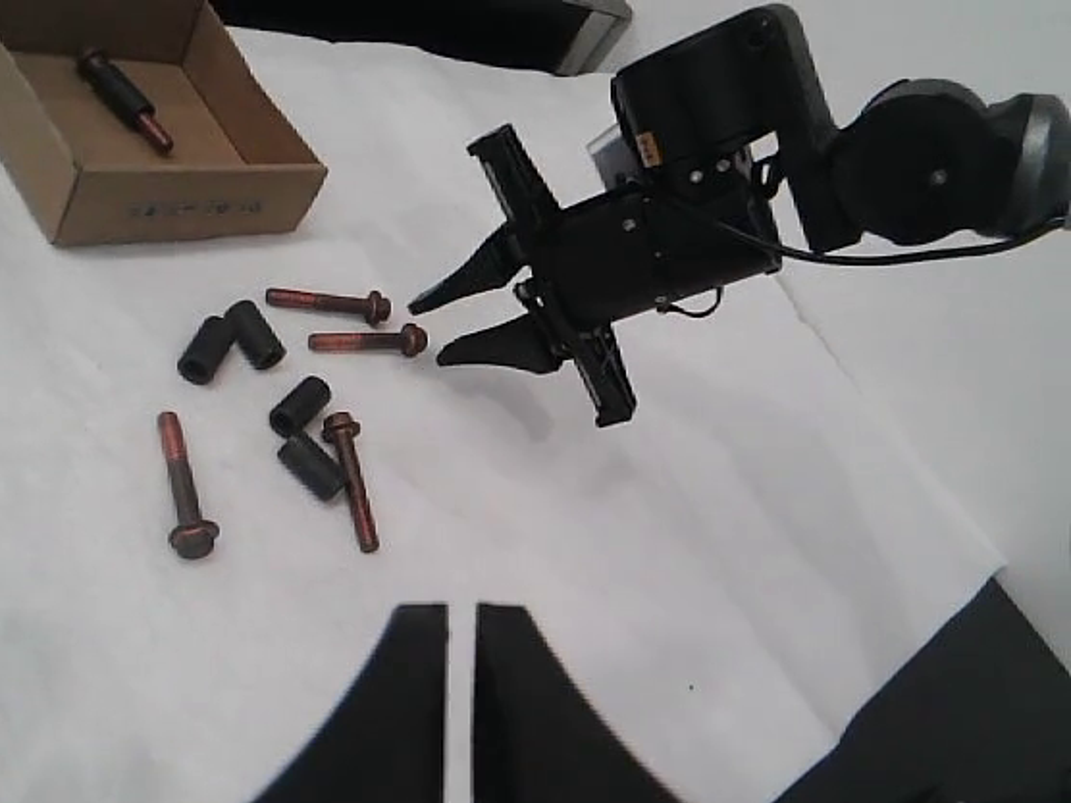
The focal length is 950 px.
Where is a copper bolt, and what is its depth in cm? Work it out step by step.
Position in the image: (341, 428)
Edges: (338, 412), (360, 549)
Apparent size = √((360 - 338)² + (549 - 412)²) = 139 px
True size ≈ 7.1 cm
Depth = focal length · true size / apparent size = 950 · 7.1 / 139 = 48.5 cm
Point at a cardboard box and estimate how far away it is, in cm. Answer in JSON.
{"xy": [243, 174], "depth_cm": 48.5}
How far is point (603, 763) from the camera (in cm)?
8.0
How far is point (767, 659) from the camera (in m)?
0.565
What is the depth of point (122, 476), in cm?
40.9
